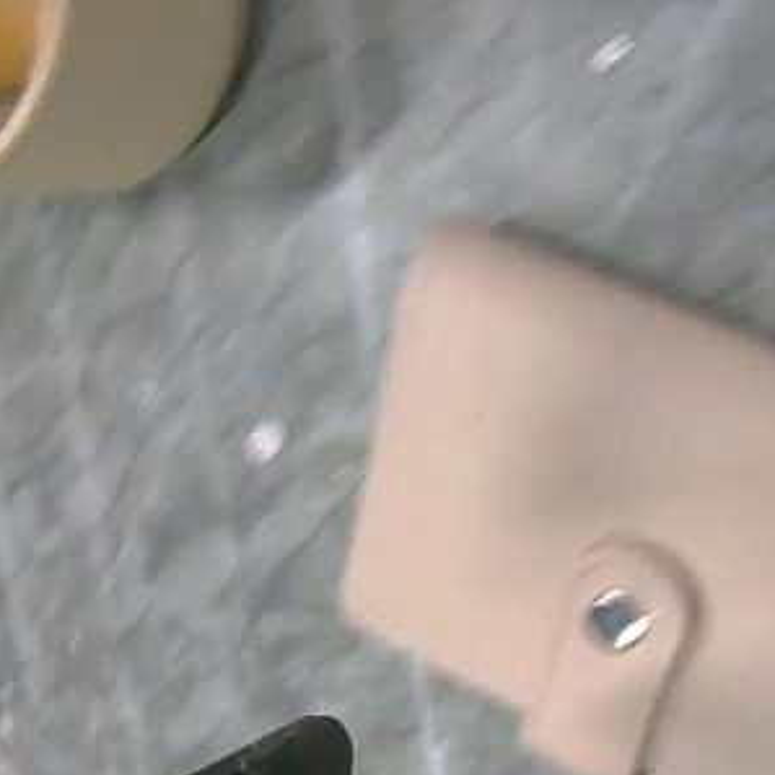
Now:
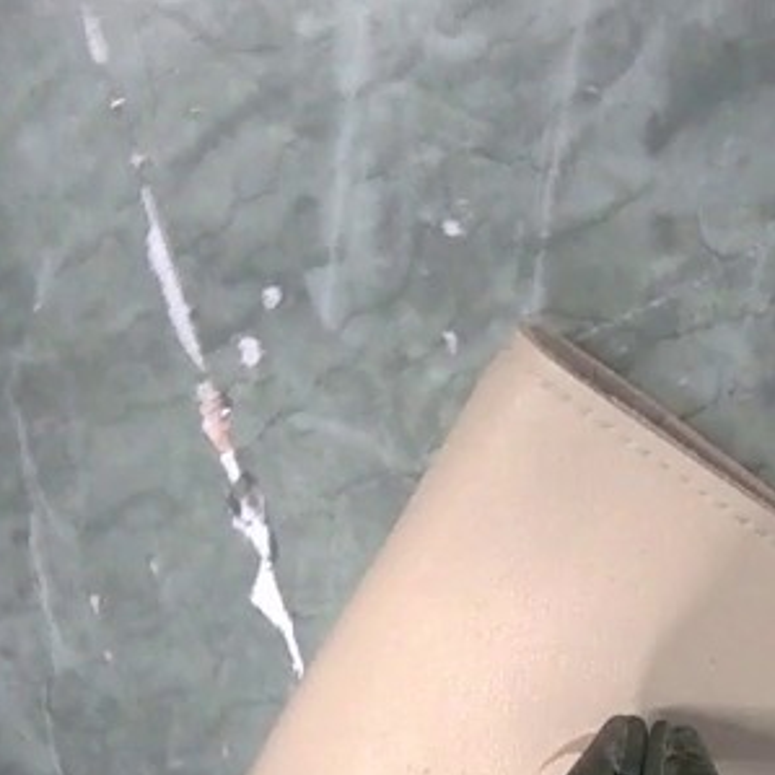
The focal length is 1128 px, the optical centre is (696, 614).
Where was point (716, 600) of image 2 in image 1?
out of view
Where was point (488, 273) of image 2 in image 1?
[101, 662]
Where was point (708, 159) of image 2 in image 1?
[180, 583]
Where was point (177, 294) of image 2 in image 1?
out of view
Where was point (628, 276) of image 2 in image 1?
[165, 653]
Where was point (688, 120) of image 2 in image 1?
[164, 564]
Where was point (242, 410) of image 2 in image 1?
[15, 756]
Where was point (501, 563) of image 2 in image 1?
out of view
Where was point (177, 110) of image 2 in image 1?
out of view
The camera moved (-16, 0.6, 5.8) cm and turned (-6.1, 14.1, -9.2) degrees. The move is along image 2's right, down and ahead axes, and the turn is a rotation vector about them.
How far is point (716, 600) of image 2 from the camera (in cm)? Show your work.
Match in image 1: out of view, so can't triangulate
Depth by eye ≈ 16.2 cm
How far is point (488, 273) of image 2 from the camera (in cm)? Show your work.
Match in image 1: (101, 662)
Lens distortion: small
With the camera's turn undone = (101, 662) rotated by (6.1, -14.1, 9.2) degrees = (-311, 399)
Disparity in x = -311 - 488 = -799 px
Pixels from centre = -311 - 696 = -1007 px
Depth = (focal length × move right - pixels from centre × move ahead) / disparity = (1128 × (-16) - (-1007) × 5.8) / (-799) = (-18048 - (-5840.6)) / (-799) = -12207.4 / (-799) = 15.3 cm
